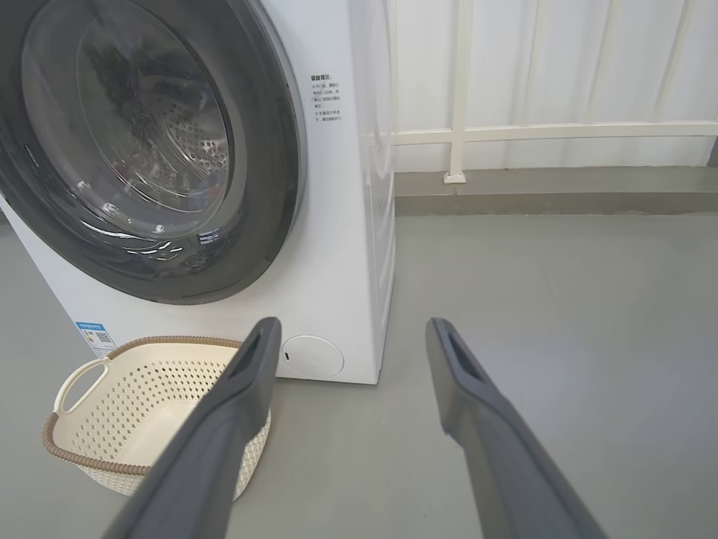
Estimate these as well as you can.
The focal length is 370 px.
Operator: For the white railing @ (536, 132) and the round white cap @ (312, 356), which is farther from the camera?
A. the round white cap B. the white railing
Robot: B
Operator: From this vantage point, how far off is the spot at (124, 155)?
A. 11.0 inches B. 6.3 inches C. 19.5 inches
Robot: C
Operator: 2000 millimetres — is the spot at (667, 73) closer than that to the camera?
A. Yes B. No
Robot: A
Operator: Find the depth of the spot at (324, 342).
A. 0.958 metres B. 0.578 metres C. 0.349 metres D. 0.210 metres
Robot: B
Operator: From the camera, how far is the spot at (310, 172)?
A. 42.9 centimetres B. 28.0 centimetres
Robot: A
